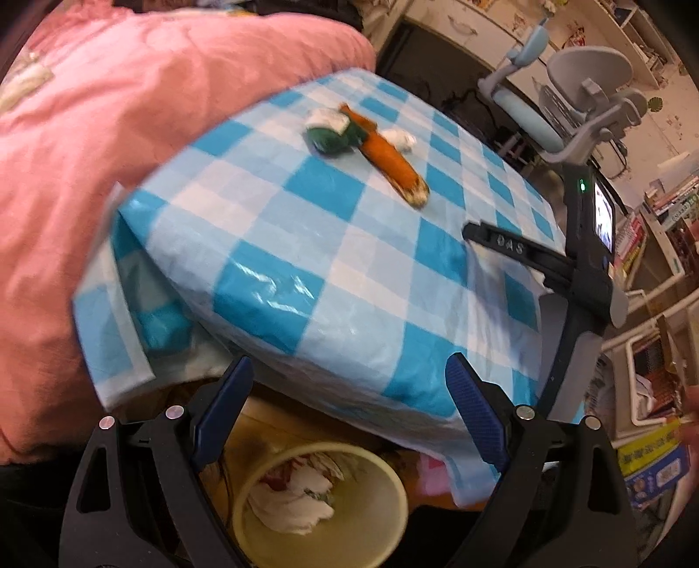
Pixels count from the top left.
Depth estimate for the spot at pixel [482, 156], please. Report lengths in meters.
About 0.395 meters

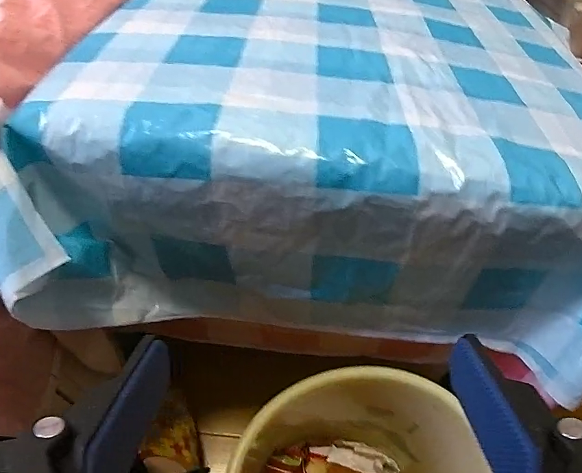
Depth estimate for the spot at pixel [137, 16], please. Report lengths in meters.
About 0.331 meters

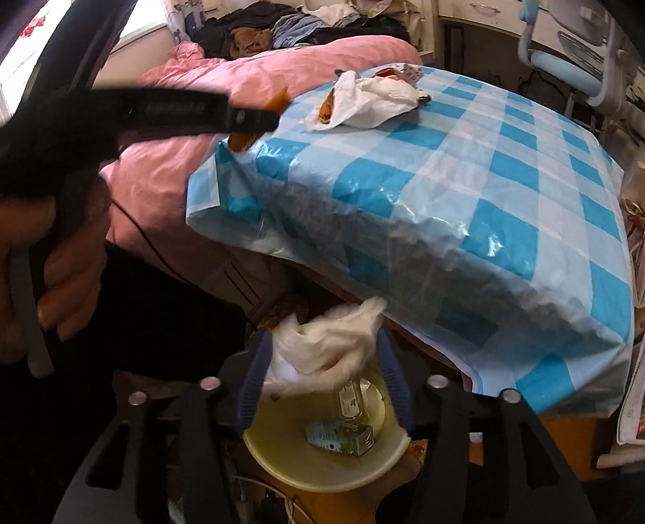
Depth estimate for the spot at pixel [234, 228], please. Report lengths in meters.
About 0.332 meters

